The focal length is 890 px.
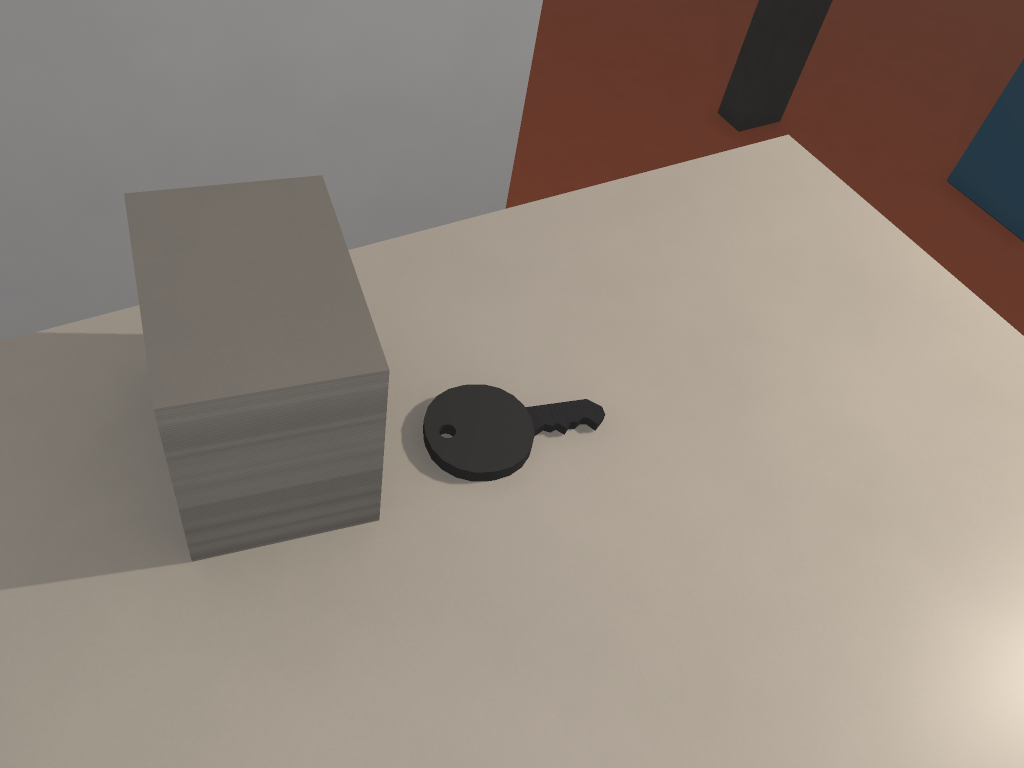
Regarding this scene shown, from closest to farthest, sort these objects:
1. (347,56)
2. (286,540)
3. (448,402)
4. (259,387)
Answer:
(259,387)
(286,540)
(448,402)
(347,56)

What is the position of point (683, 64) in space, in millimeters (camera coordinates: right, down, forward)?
(397, -740, 2070)

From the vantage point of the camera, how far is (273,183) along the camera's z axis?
0.602 ft

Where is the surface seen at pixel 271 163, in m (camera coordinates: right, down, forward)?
(-0.115, -0.105, 0.428)

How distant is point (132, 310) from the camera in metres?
0.22

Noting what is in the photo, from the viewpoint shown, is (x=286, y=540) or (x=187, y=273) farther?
(x=286, y=540)

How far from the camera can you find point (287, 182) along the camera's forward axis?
18.4 cm

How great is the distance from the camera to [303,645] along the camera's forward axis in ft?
0.57

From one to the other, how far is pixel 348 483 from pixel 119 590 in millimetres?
49

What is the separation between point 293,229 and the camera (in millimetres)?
175

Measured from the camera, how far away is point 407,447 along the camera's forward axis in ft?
0.68

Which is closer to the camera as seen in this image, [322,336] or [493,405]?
[322,336]

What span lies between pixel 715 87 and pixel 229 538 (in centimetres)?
204.1

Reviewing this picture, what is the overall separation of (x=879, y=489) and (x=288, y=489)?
0.14 meters

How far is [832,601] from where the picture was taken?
197 millimetres

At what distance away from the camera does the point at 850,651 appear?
19.0cm

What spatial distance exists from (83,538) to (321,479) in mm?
52
